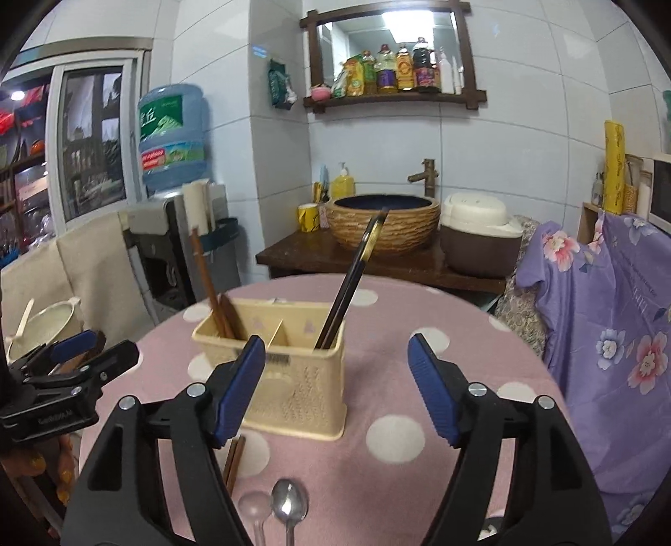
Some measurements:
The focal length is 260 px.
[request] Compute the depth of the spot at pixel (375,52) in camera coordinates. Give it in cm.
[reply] 78.3 centimetres
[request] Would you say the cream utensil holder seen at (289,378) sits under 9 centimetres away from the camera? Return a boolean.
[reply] false
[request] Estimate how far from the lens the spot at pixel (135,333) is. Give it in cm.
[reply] 84.9 centimetres
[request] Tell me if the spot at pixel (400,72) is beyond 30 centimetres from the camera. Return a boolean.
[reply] true
